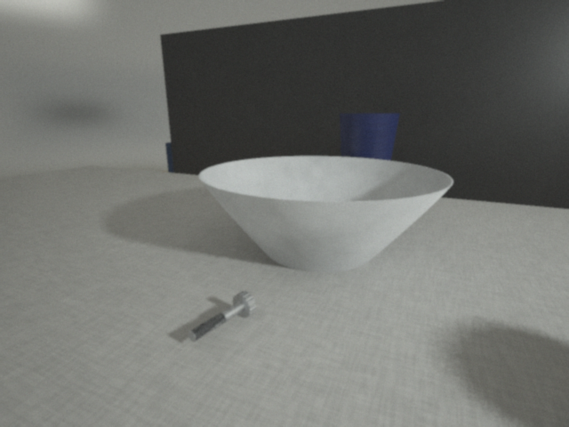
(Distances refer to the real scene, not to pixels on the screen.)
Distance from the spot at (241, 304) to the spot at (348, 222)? Approx. 7.7 cm.
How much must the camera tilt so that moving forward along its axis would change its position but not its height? Approx. 17°.
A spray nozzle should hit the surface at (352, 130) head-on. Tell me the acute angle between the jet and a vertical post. Approx. 85°.
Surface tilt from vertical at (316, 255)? Approx. 38°.
